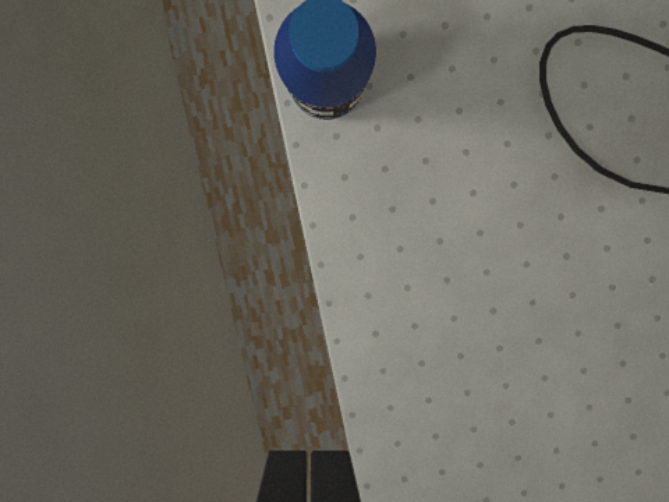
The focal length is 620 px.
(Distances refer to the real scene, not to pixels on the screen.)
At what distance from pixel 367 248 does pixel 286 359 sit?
2.715ft

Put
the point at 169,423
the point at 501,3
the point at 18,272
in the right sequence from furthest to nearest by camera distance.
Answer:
the point at 169,423 → the point at 18,272 → the point at 501,3

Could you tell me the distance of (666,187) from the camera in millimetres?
436

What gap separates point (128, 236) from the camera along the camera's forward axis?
2.389ft

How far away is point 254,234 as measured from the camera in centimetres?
119.7

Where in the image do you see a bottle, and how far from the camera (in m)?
(325, 50), 0.265 m

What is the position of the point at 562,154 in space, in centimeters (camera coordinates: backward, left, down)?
(-43.6, -16.1, -6.8)

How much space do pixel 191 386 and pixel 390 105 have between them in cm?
56.9

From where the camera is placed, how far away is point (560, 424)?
46.5cm

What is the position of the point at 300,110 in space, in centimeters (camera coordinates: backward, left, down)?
(-43.0, 2.4, -9.8)

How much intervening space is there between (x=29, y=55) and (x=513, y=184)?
44.8 centimetres

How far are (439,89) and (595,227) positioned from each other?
14.9 cm

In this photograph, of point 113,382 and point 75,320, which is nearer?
point 75,320

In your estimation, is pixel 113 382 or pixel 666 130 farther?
pixel 113 382

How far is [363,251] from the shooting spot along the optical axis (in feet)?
1.46

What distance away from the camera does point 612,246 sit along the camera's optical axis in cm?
44.5

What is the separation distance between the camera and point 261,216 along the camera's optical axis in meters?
1.19

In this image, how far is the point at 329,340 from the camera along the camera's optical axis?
454 mm
